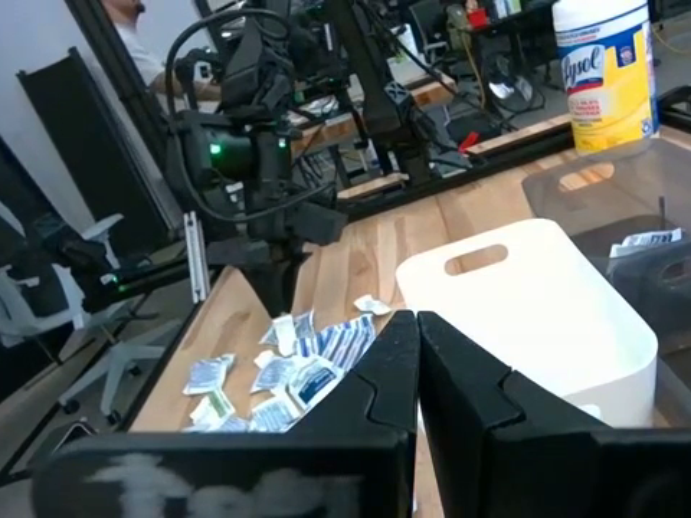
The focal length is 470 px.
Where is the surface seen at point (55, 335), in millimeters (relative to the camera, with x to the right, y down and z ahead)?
(-1925, 514, 3246)

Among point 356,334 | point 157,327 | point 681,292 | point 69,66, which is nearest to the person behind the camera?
point 681,292

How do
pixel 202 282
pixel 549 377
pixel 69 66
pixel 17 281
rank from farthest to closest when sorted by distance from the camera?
pixel 69 66, pixel 17 281, pixel 202 282, pixel 549 377

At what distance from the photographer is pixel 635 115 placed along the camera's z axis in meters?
0.573

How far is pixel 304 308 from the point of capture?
1.913ft

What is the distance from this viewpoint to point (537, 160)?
0.716 meters

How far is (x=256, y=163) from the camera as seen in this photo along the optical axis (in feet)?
1.619

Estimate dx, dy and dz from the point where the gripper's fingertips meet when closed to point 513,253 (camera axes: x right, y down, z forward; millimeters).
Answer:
(126, -22, 286)

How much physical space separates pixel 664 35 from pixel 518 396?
5.664 metres

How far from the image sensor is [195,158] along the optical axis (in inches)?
17.82

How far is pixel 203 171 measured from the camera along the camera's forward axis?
0.453 meters

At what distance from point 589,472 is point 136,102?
0.794m

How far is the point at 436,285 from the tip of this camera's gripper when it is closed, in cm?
30.6

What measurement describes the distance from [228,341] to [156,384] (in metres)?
0.092

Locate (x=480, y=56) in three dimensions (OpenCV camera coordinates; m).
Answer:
(1.180, -1.770, 3.994)

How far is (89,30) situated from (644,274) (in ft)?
2.452

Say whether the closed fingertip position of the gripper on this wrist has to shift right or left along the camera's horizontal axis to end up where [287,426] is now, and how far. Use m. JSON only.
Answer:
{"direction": "left", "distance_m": 0.067}

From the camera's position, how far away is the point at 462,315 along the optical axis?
419mm

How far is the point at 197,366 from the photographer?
1.789 ft

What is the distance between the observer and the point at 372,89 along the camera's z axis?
67.1 cm

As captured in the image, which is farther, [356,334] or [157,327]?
[157,327]

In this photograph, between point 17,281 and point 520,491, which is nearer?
point 520,491

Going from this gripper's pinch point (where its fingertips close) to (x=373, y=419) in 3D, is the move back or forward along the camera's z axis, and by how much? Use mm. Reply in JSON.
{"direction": "back", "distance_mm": 48}

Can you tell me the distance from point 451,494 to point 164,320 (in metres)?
3.303

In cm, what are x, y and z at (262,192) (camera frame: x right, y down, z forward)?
(-8.5, -7.0, 49.4)

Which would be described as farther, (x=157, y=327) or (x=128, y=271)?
(x=157, y=327)

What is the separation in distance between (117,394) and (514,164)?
7.472 feet
